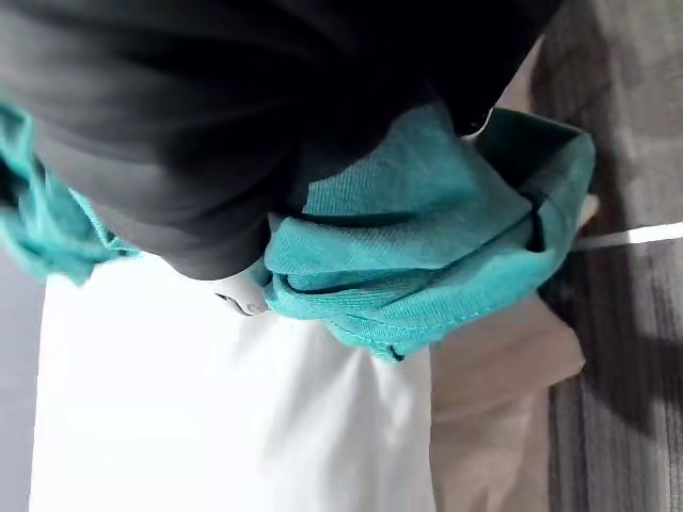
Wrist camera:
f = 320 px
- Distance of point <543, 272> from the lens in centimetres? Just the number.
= 8.0
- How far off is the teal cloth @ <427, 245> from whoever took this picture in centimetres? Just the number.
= 7.3
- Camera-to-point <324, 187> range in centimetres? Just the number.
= 7.2
